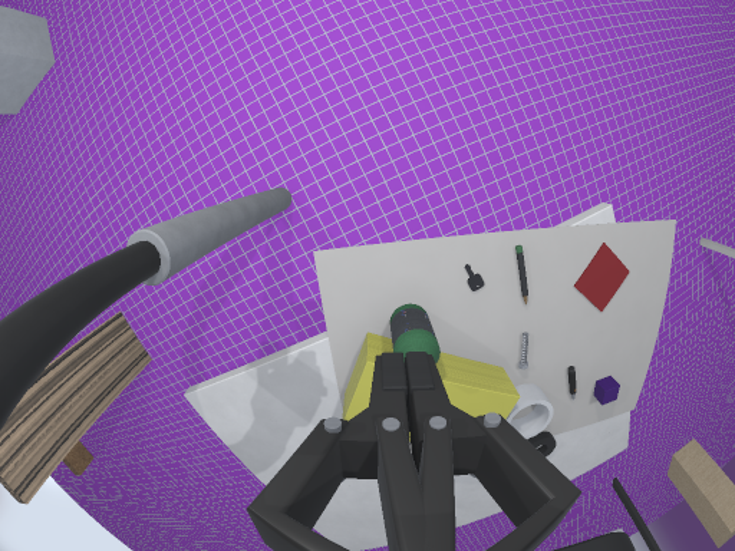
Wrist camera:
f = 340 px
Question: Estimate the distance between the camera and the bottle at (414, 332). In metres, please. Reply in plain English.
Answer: I'd estimate 0.400 m.

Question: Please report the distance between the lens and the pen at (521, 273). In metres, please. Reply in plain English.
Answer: Depth: 0.456 m.

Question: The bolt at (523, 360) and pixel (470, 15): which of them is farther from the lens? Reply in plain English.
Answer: Pixel (470, 15) is the more distant one.

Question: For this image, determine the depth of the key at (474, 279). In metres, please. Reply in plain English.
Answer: Somewhere near 0.466 m.

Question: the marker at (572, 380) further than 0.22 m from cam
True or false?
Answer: True

